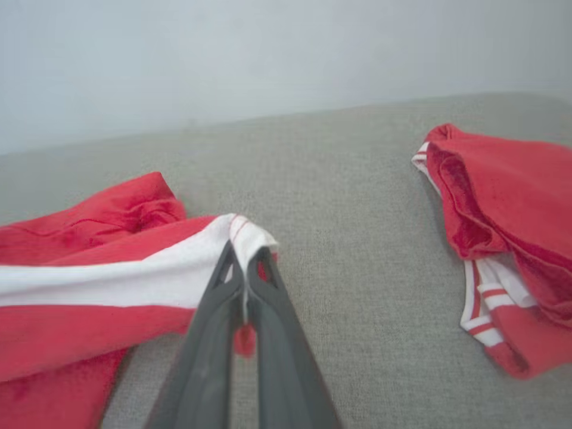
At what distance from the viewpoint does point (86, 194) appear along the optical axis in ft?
0.80

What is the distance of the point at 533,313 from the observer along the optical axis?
0.491 feet

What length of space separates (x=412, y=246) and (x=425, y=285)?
0.03 metres

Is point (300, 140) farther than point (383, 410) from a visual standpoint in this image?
Yes

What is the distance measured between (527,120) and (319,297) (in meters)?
0.28

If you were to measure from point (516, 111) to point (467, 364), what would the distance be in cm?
27.4

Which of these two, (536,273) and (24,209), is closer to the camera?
(536,273)

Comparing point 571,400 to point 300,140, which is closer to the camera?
point 571,400

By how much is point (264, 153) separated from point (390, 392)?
7.96 inches

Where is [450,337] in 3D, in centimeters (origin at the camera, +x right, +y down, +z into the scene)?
(8.5, 6.5, 16.1)

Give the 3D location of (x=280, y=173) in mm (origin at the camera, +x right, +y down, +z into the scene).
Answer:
(-5, -34, 249)

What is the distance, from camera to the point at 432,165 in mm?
213

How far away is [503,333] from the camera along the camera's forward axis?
149 mm

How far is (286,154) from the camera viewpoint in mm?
268

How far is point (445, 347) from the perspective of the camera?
6.25 inches

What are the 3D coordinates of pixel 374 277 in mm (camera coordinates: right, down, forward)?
(53, 38, 184)

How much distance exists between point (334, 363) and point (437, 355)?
0.171 ft

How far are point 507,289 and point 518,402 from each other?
0.173 feet

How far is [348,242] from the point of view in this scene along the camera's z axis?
0.20 metres

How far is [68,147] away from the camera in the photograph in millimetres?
303

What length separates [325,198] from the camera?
0.23m
